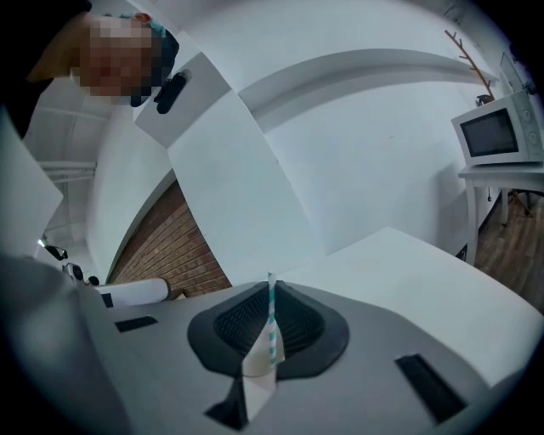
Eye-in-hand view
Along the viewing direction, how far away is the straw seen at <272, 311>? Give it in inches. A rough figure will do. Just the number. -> 4
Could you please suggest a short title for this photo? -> Gripper's view of a white room
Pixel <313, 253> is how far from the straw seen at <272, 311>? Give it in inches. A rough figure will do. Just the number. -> 13
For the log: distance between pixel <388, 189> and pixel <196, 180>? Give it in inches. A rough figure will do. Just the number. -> 33
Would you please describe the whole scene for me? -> This is a wide, fisheye view of a room with white walls, with black gripper fingers and a striped, stick-like object at the bottom centre. A white microwave sits on a surface at the right, and an area of brick is visible at the left. A person whose face is pixelated appears at the upper left.
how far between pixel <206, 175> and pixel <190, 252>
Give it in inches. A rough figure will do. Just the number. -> 23
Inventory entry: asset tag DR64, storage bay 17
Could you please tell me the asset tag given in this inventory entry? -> The asset tag is DR64.
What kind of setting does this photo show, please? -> An indoor room with white walls
